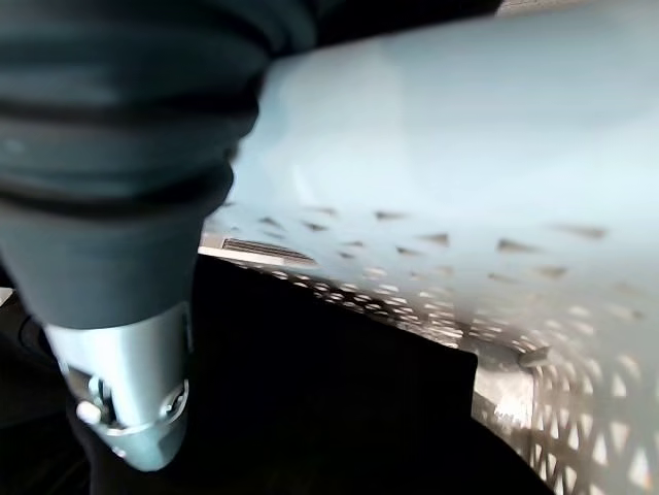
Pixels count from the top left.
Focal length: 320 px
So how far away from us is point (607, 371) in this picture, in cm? 10.8 cm
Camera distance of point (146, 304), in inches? 2.6 in
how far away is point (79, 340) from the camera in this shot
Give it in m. 0.070 m
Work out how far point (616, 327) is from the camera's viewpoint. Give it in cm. 8.2 cm
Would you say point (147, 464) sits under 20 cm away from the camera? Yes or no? Yes
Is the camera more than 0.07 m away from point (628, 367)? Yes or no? Yes
